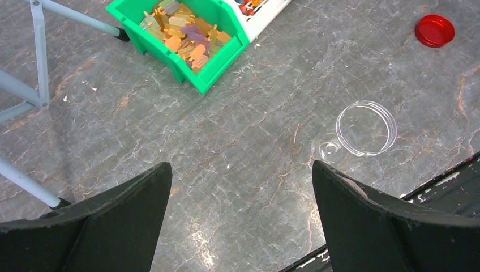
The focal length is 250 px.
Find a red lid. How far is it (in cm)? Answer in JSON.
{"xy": [434, 28], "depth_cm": 44.1}
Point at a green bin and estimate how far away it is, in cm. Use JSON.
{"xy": [152, 45], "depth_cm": 33.9}
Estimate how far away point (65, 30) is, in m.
0.432
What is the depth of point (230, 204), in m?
0.354
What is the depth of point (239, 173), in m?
0.366
